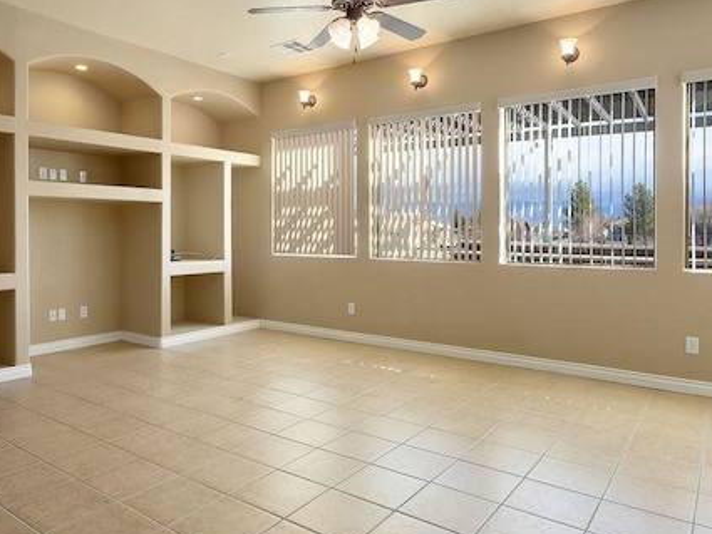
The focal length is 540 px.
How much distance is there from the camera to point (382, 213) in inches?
254

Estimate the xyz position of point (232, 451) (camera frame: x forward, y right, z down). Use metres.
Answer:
(3.34, -0.77, 1.13)

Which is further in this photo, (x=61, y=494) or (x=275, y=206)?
(x=275, y=206)

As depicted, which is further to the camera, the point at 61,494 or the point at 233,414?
the point at 233,414

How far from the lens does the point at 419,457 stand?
3.34 meters

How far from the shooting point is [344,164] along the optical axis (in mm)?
6695

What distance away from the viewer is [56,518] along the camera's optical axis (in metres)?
2.50

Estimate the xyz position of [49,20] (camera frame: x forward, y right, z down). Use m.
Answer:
(4.80, -2.90, -2.33)

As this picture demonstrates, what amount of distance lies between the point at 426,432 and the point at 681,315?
2.59m

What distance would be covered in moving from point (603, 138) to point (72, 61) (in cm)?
523

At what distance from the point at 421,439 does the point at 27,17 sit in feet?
16.1

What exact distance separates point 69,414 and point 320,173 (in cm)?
414

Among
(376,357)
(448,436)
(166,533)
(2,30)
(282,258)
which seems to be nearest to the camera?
(166,533)

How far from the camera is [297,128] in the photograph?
22.9 feet

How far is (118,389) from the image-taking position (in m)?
4.49

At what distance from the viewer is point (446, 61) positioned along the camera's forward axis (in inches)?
230

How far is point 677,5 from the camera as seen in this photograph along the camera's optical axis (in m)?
4.69

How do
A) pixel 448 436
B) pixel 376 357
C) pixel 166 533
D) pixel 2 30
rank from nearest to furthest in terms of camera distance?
pixel 166 533 < pixel 448 436 < pixel 2 30 < pixel 376 357

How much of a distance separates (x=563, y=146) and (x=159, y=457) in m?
4.43

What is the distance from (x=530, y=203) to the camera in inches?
217

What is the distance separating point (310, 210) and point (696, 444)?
4688 millimetres

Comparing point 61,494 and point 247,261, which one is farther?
point 247,261

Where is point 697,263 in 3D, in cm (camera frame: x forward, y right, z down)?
(480, 284, -4)
